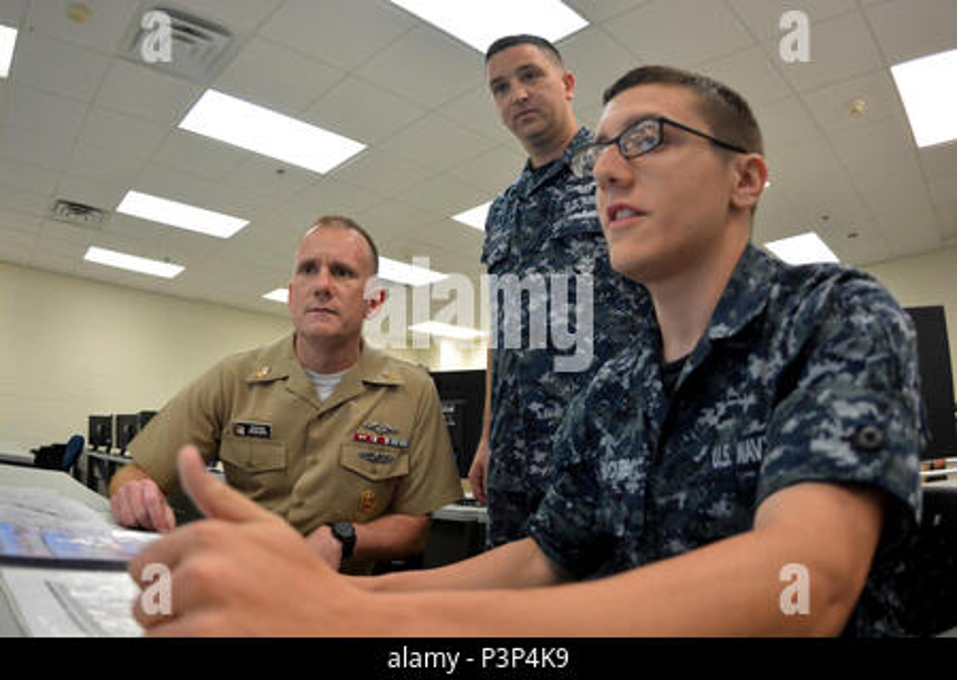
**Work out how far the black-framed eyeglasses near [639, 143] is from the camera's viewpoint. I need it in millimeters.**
763 mm

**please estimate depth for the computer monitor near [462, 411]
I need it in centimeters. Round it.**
190 cm

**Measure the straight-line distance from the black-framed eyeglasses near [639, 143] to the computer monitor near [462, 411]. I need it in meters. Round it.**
1.22 m

